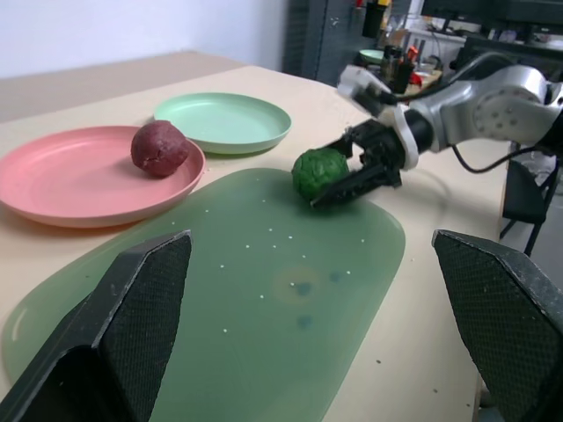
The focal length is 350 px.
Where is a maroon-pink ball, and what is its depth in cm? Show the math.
Pixel: (159, 145)
Edge pixels: (138, 130), (178, 167)
Size in pixels = sqrt((178 - 138)^2 + (167 - 130)^2) = 54 px
Physical size: about 5.3 cm
Distance = focal length * physical size / size in pixels = 350 * 5.3 / 54 = 34.4 cm
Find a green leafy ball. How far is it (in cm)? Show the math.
Pixel: (319, 167)
Edge pixels: (294, 186), (339, 153)
Size in pixels = sqrt((339 - 294)^2 + (186 - 153)^2) = 56 px
Physical size: about 5.5 cm
Distance = focal length * physical size / size in pixels = 350 * 5.5 / 56 = 34.4 cm
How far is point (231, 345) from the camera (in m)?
0.219
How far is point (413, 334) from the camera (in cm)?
24.3
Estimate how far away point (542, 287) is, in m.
0.065
